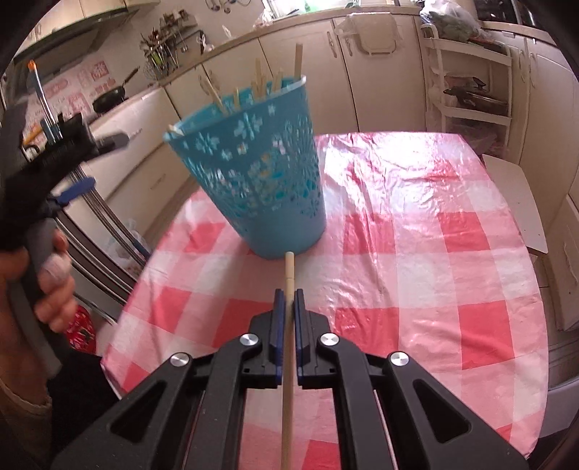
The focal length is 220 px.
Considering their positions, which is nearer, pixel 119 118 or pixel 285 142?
pixel 285 142

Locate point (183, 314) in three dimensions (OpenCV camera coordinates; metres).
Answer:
(-0.120, 0.082, 0.223)

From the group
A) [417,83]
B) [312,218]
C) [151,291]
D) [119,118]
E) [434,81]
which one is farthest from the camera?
[119,118]

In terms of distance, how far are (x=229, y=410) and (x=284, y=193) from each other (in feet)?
0.509

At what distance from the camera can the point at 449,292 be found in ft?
0.504

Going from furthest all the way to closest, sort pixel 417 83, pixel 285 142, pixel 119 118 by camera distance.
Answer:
1. pixel 119 118
2. pixel 417 83
3. pixel 285 142

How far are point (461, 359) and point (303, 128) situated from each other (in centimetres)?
21.6

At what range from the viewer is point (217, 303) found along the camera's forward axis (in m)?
0.222

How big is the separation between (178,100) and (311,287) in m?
1.490

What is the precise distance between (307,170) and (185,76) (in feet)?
4.461

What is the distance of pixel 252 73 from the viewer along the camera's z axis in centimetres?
89.6

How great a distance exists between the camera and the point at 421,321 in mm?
149

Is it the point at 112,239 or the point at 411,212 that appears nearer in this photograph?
the point at 411,212

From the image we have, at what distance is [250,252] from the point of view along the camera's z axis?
257mm

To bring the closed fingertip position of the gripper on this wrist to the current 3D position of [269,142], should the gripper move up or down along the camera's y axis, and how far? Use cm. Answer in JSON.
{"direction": "up", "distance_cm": 10.3}

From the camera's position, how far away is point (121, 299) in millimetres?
429

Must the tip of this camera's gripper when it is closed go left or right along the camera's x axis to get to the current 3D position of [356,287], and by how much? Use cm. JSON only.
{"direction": "right", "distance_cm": 5.9}

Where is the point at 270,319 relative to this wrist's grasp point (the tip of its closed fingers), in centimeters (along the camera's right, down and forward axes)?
(-0.9, -0.2, -3.3)

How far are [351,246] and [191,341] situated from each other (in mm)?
192

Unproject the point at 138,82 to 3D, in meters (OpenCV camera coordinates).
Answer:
(-1.323, -1.403, 1.223)

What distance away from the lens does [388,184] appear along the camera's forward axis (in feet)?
0.863

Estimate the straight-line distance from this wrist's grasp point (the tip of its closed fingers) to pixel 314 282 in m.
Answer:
0.081

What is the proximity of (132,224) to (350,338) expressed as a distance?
1066mm

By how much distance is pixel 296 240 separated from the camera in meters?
0.221

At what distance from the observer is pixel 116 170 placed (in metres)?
0.852

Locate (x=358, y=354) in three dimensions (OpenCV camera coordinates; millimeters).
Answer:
(25, 40, 70)

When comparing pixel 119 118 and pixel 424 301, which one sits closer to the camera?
pixel 424 301
